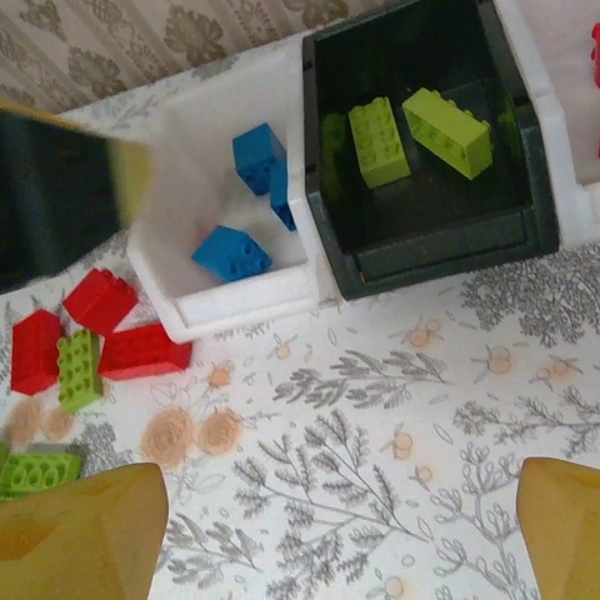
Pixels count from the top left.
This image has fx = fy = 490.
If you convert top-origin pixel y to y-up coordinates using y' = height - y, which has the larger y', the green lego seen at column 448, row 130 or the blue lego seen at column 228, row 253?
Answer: The green lego.
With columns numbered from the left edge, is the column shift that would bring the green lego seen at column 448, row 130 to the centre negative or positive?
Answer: Negative.
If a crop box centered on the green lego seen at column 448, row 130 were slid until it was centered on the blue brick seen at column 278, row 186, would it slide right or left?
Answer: Left.
